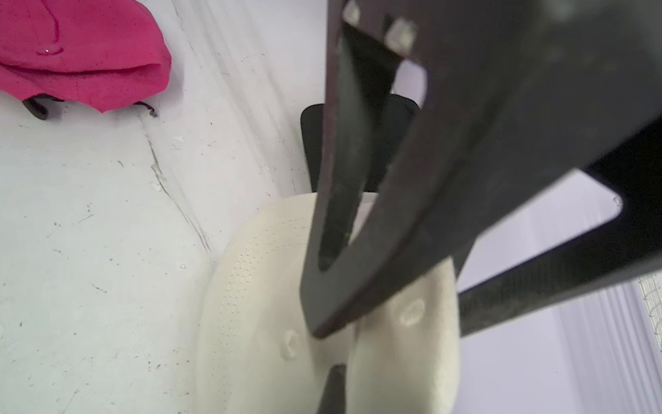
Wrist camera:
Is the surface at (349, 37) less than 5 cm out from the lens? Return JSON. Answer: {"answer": false}
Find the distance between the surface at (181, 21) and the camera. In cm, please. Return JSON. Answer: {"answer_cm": 39.8}
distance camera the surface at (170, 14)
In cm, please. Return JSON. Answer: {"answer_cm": 39.2}
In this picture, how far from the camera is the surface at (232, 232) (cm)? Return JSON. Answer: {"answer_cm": 38.5}
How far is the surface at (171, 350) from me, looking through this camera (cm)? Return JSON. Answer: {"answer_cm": 32.2}
